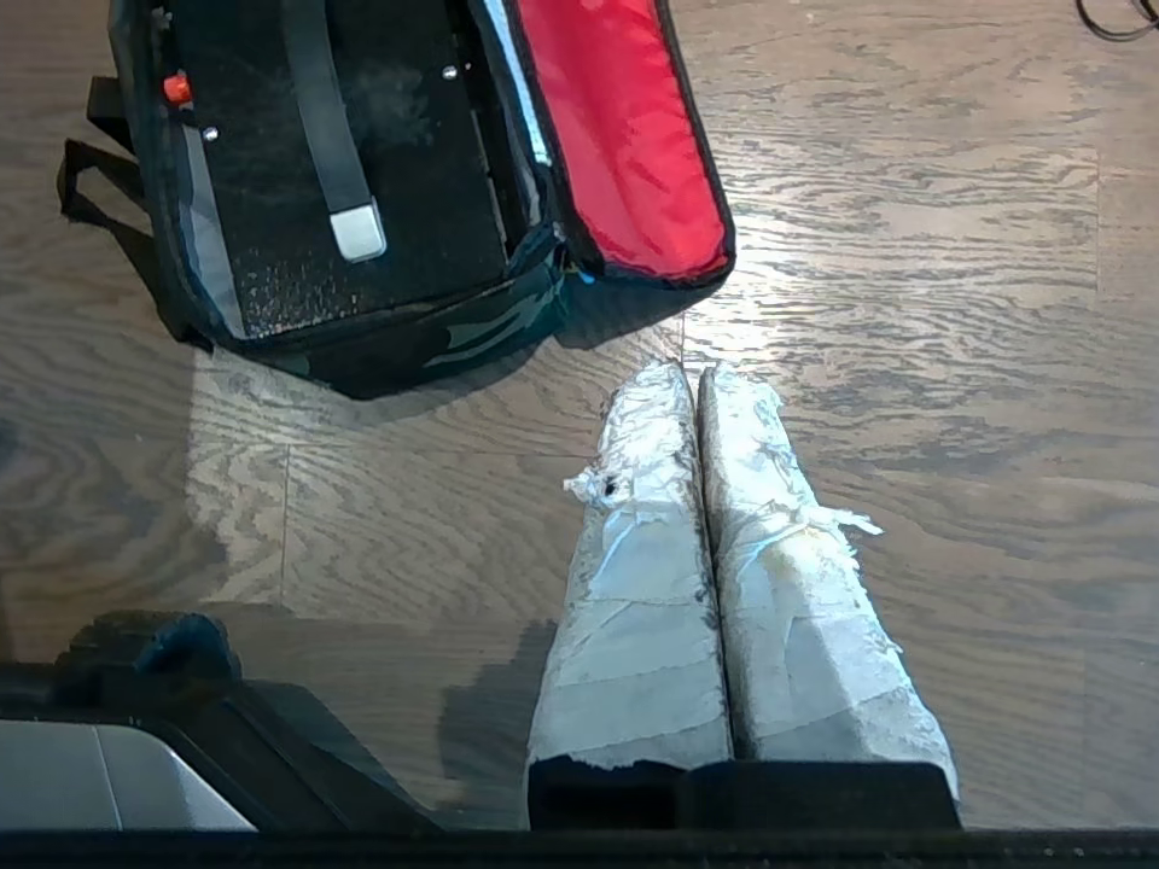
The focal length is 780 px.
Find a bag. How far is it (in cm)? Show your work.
Location: (427, 332)
Endpoints: (144, 199), (724, 199)
Size in pixels = 724 - 144 = 580 px
Physical size ≈ 37.6 cm
Depth = focal length · physical size / size in pixels = 780 · 37.6 / 580 = 50.6 cm
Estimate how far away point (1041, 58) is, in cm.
58.5
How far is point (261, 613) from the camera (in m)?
0.574
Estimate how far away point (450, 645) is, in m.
0.572
